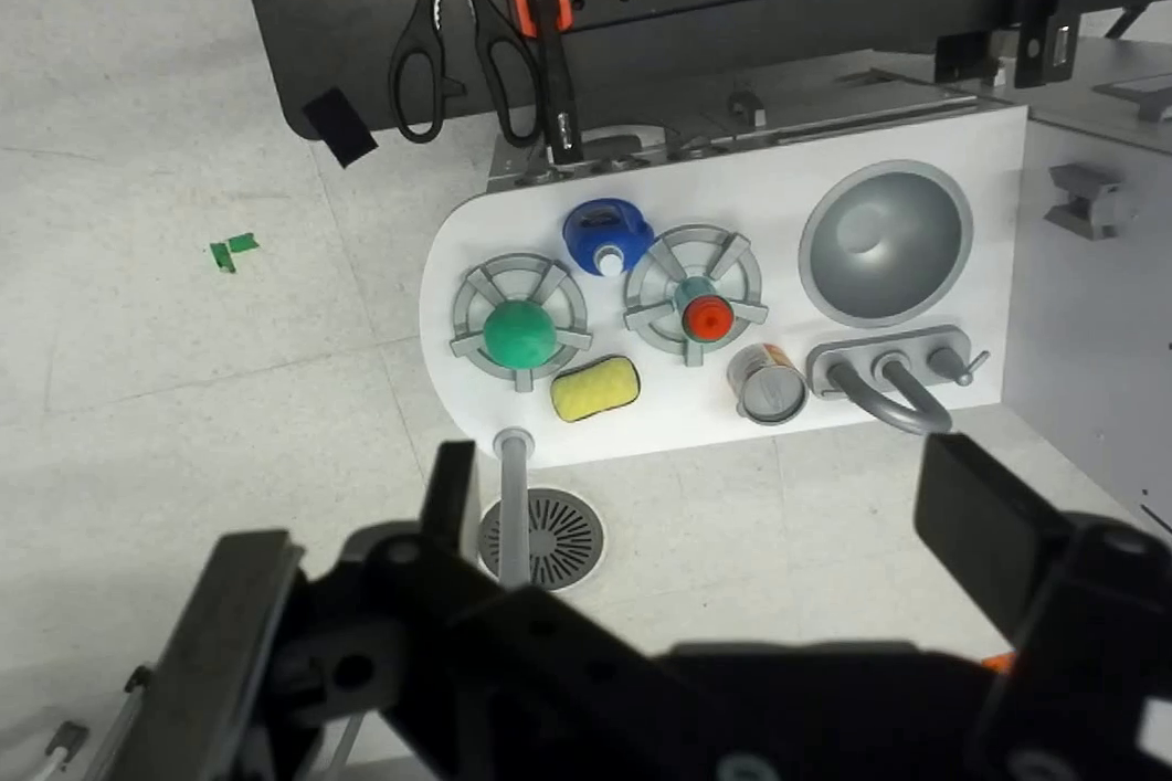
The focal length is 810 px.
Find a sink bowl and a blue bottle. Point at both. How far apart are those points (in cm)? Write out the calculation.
Sink bowl: at (886, 243), depth ≈ 81.1 cm
Blue bottle: at (608, 238), depth ≈ 74.6 cm
Offset across the image ≈ 28.3 cm
Depth offset = 81.1 − 74.6 = 6.5 cm
Distance = √(offset across the image² + depth offset²) = √(28.3² + 6.5²) = 29.0 cm
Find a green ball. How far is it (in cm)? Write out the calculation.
Location: (519, 335)
Edges: (485, 353), (550, 318)
Size in the image = √((550 − 485)² + (353 − 318)²) = 74 px
Physical size ≈ 7.2 cm
Distance = focal length × physical size / size in the image = 810 × 7.2 / 74 = 78.8 cm
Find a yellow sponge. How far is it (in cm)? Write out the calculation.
Location: (595, 389)
Edges: (551, 402), (638, 373)
Size in the image = √((638 − 551)² + (402 − 373)²) = 92 px
Physical size ≈ 9.3 cm
Distance = focal length × physical size / size in the image = 810 × 9.3 / 92 = 81.9 cm
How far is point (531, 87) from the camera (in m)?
0.50
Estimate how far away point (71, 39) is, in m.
1.19
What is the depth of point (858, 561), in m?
1.66
